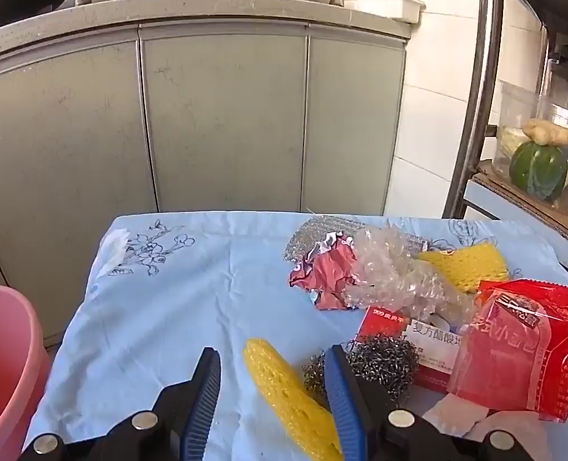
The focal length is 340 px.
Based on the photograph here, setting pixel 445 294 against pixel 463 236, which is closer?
pixel 445 294

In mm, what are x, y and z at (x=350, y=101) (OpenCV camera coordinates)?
(183, -363, 894)

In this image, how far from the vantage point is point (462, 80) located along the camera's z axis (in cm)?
79.6

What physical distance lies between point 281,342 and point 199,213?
0.18m

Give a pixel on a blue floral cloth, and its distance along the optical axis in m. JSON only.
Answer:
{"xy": [177, 315], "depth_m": 0.249}

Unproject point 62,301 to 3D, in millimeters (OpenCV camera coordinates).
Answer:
(-526, 155, 675)

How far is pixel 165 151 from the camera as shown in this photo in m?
0.68

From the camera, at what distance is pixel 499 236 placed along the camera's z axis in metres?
0.36

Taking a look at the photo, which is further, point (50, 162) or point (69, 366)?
point (50, 162)

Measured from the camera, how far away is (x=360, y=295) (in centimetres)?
23.3

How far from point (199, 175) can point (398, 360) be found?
66.5cm

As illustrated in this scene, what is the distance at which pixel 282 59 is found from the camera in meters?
0.73

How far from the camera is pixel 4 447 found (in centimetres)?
12.7

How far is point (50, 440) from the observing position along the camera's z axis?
5.7 centimetres

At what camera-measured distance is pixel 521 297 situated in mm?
155

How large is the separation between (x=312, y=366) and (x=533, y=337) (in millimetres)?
132

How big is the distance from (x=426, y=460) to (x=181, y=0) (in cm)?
72.8

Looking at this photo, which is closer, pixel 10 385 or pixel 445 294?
pixel 445 294
